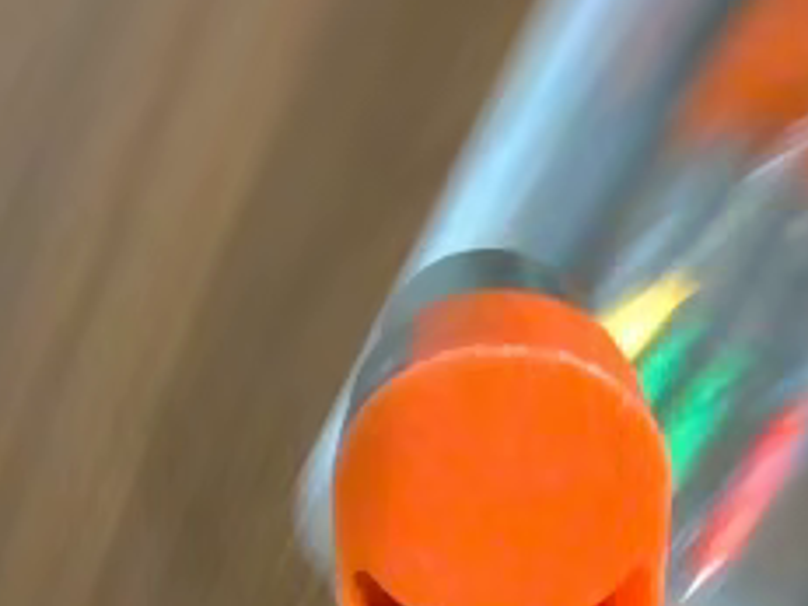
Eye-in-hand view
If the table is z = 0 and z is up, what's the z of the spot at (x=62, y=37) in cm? 0.0 centimeters.
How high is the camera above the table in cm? 33.0 centimeters.
